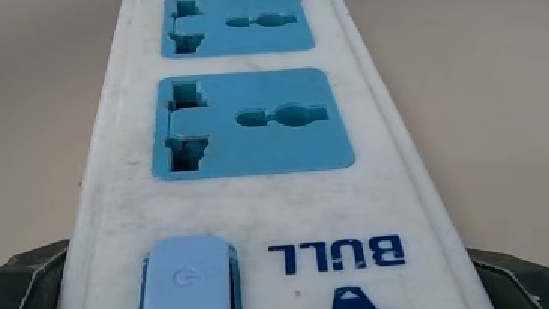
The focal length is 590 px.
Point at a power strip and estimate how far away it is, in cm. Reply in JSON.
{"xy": [255, 159], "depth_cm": 9.7}
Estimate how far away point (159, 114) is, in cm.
11.1
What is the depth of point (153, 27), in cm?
14.1
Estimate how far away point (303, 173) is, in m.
0.093
